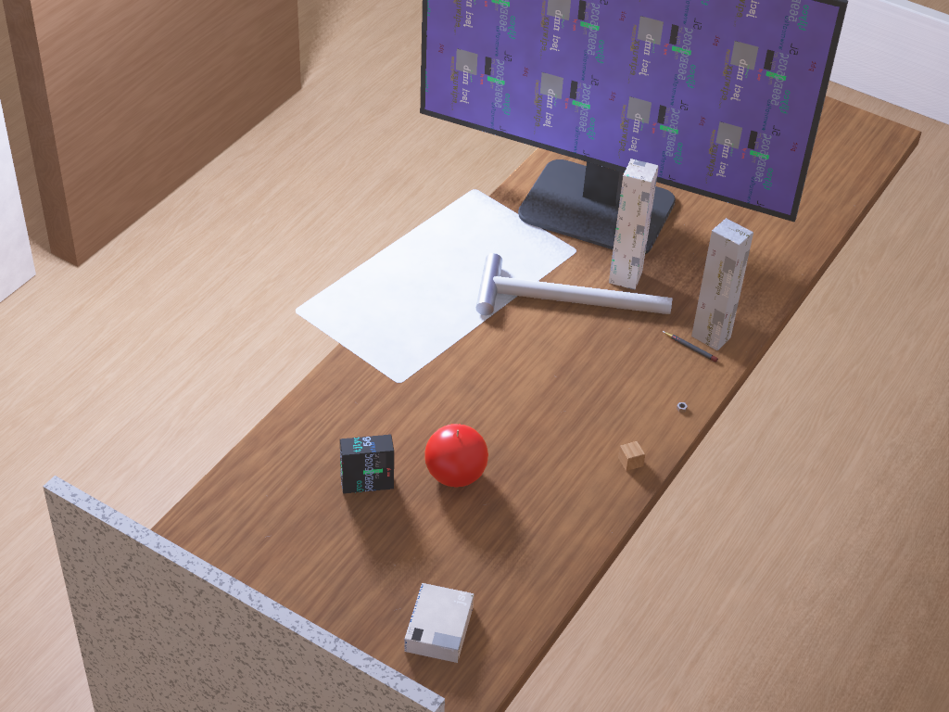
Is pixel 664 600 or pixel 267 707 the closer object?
pixel 267 707

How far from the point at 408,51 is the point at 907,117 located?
1284mm

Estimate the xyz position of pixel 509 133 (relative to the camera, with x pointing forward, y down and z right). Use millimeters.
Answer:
(2514, -350, 55)

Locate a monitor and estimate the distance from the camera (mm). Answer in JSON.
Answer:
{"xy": [638, 96], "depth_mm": 2371}

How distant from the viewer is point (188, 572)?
1.753 m

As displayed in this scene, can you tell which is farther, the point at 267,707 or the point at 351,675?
the point at 267,707

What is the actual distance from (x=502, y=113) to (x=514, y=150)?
1.390 m

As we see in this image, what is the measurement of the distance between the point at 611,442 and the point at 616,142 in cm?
50.8

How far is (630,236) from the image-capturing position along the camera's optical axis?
235.1 centimetres

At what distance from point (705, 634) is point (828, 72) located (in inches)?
44.35

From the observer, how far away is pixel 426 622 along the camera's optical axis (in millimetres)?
1940

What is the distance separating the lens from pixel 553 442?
219.3 cm

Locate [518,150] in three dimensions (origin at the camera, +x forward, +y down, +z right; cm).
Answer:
(387.8, -49.7, 10.7)

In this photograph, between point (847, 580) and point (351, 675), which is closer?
point (351, 675)

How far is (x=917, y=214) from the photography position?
12.365 ft

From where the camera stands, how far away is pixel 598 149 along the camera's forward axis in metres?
2.466

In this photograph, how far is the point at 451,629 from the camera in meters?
1.935

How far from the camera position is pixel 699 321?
2.323m
